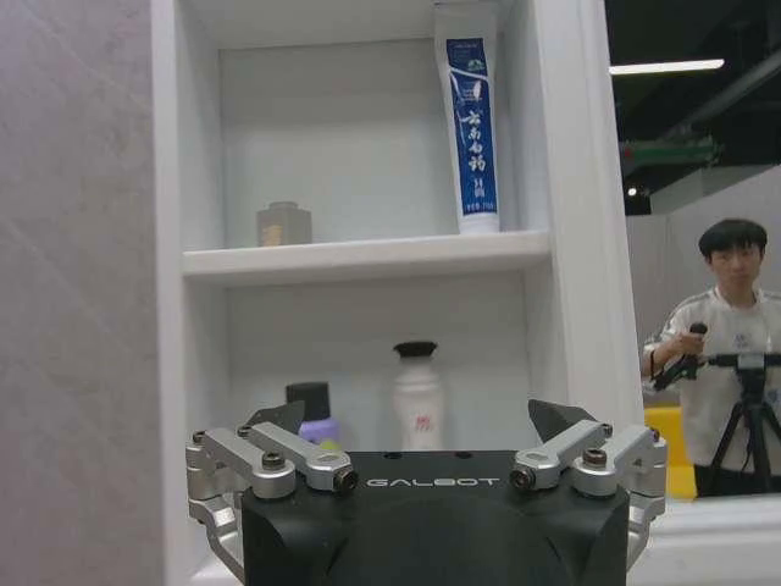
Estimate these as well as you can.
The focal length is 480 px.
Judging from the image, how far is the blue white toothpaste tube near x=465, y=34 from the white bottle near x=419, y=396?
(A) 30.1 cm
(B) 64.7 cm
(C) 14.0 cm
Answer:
A
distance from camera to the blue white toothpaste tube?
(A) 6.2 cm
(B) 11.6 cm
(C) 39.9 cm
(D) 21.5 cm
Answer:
C
